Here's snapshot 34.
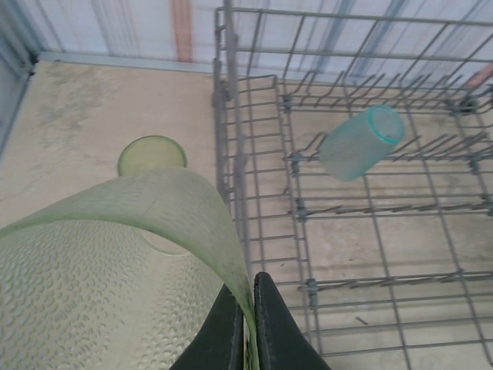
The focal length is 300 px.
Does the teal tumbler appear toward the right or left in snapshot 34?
Right.
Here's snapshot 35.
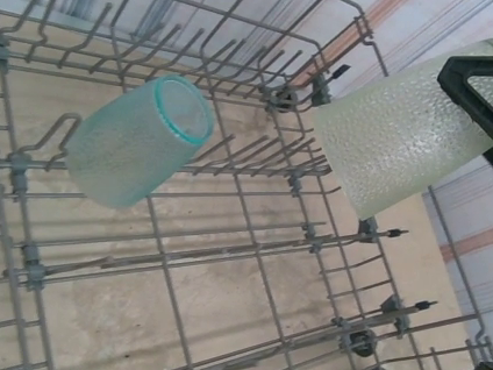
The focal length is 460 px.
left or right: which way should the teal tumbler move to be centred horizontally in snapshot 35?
Right.
